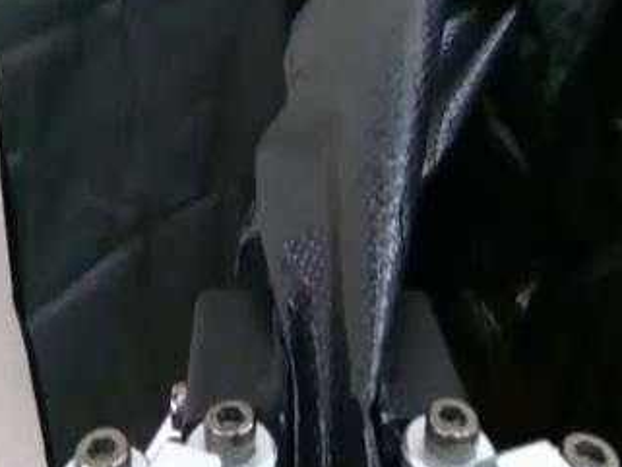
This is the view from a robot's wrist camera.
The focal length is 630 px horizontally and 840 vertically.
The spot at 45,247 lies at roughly 30.3 cm from the camera.
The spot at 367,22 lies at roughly 12.2 cm from the camera.
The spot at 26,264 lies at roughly 29.3 cm from the camera.
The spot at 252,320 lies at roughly 11.1 cm from the camera.
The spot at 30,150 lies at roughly 28.2 cm from the camera.
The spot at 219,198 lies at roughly 40.7 cm from the camera.
